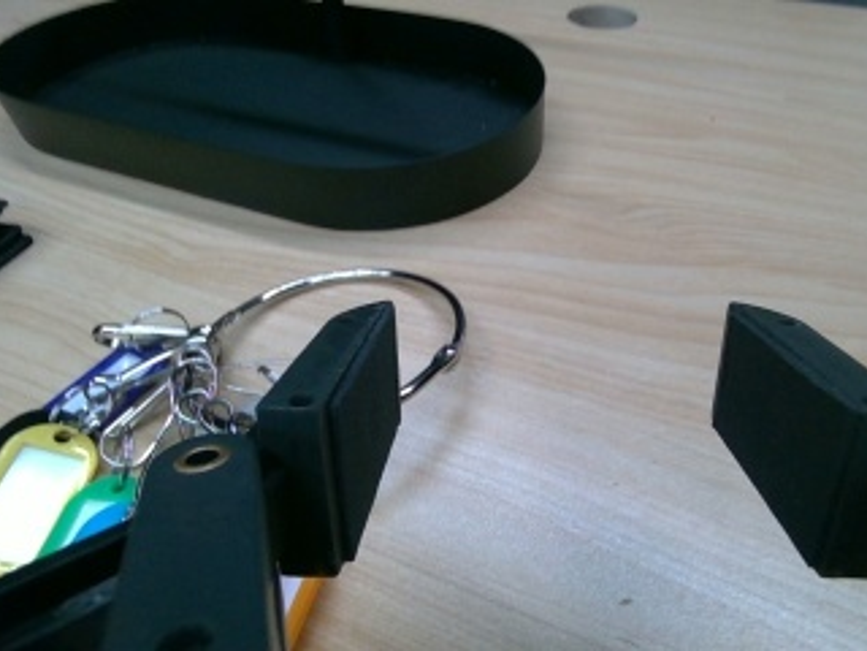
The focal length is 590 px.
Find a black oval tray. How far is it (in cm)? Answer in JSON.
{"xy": [337, 115], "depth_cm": 31.0}
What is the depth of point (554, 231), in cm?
24.2
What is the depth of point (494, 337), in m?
0.200
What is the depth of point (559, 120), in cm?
30.8
